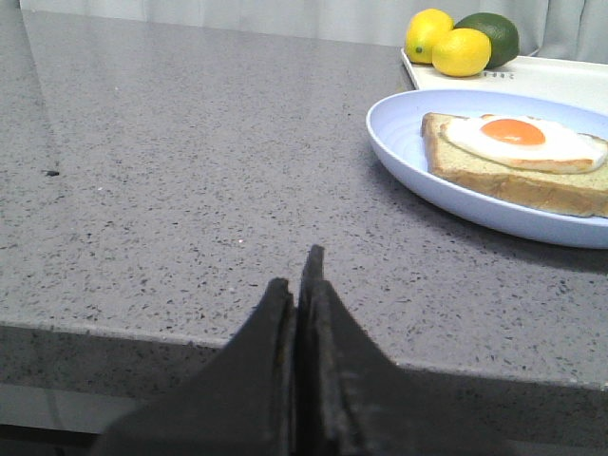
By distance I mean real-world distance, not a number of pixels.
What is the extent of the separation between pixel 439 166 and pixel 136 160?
20.1 centimetres

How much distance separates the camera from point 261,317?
96 mm

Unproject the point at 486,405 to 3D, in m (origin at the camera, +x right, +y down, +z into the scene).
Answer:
(0.071, 0.078, 0.184)

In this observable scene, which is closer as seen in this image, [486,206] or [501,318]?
[501,318]

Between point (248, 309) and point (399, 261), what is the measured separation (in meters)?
0.084

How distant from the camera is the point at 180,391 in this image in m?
0.066

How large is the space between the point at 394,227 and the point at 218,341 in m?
0.127

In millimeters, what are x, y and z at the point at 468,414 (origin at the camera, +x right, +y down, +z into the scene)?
(65, 83, 187)

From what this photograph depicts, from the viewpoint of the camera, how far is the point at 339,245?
249 mm

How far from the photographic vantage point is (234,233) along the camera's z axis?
251mm

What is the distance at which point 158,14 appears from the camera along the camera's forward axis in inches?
28.89

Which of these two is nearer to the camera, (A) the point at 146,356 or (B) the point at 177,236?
(A) the point at 146,356

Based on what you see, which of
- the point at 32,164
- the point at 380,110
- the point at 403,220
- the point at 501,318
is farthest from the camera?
the point at 380,110

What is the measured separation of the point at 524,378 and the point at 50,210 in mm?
245

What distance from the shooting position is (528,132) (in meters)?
0.312

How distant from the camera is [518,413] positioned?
18.5 centimetres

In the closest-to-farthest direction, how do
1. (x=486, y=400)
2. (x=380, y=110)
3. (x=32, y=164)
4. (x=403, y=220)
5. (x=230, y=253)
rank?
(x=486, y=400)
(x=230, y=253)
(x=403, y=220)
(x=32, y=164)
(x=380, y=110)

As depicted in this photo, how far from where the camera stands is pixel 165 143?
1.138 ft

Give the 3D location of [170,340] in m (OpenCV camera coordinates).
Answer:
(-0.053, 0.053, 0.185)

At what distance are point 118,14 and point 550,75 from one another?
644 mm

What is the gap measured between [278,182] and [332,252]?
0.267 ft

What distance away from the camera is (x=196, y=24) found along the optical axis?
0.738m

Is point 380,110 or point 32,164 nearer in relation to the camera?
point 32,164
